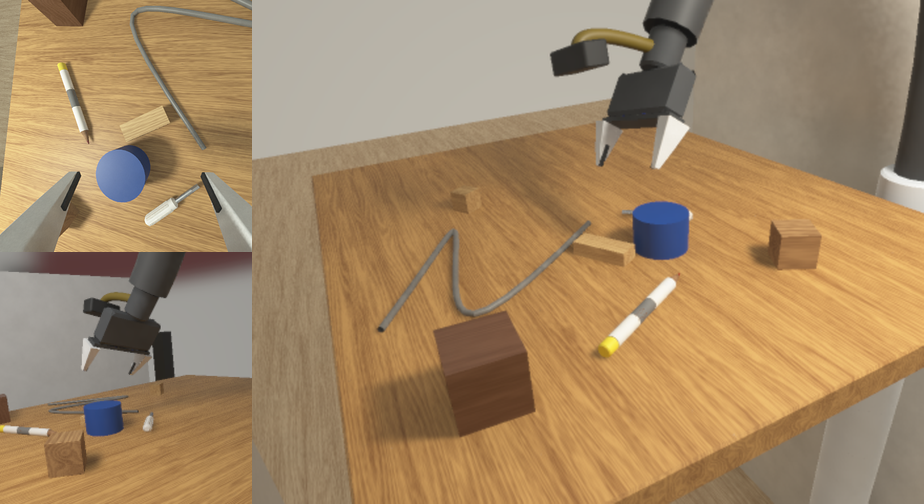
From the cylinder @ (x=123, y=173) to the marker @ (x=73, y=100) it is 5 inches.
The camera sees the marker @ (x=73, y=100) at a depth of 8 inches.
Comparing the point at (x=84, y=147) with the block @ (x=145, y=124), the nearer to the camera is the block @ (x=145, y=124).
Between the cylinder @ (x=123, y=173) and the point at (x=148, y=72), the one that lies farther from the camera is the point at (x=148, y=72).
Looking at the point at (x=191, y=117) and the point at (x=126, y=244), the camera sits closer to the point at (x=191, y=117).
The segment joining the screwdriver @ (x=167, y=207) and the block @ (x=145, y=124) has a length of 4 inches.
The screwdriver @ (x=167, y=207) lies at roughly 6 inches from the camera.
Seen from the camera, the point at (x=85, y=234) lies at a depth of 8 inches.
